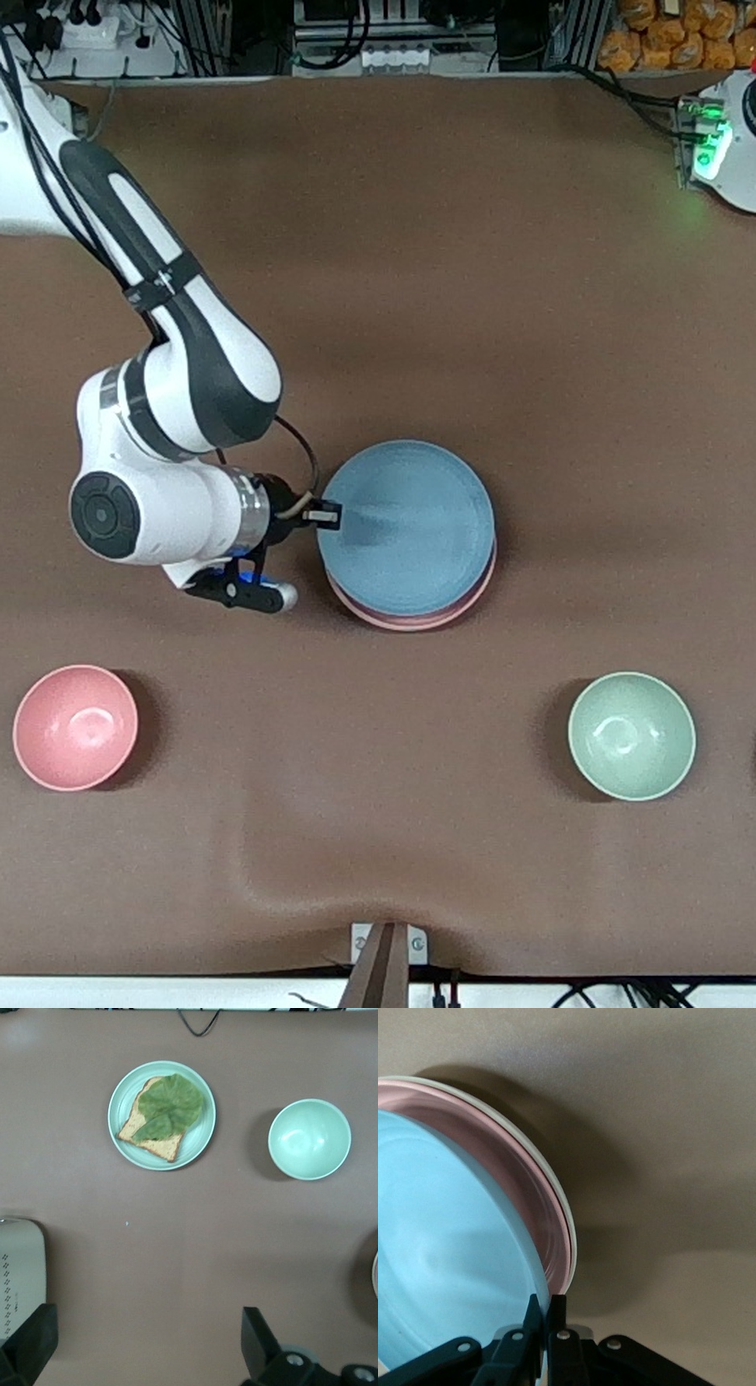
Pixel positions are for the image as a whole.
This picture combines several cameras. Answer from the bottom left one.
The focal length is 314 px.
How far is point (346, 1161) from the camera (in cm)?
56.8
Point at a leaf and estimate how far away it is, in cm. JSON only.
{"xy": [162, 1115], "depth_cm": 56.3}
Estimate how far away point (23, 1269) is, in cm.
53.3
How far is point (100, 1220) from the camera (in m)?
0.614
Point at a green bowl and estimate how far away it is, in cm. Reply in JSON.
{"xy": [309, 1138], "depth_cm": 56.0}
